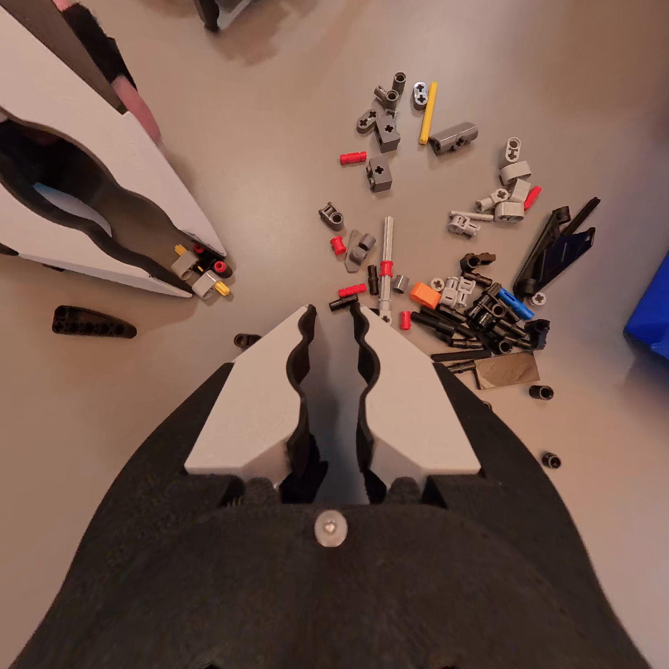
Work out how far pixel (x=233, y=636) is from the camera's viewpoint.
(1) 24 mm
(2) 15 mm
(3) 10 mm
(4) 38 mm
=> (4)
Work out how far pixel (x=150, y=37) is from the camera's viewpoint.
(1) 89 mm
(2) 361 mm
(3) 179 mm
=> (3)
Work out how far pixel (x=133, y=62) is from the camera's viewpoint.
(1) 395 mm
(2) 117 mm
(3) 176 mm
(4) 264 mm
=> (3)
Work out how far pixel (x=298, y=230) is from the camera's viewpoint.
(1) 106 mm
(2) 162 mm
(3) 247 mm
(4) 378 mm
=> (2)
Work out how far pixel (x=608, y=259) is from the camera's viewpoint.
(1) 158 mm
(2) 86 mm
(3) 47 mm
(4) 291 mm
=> (1)
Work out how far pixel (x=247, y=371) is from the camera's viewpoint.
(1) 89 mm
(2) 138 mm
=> (1)
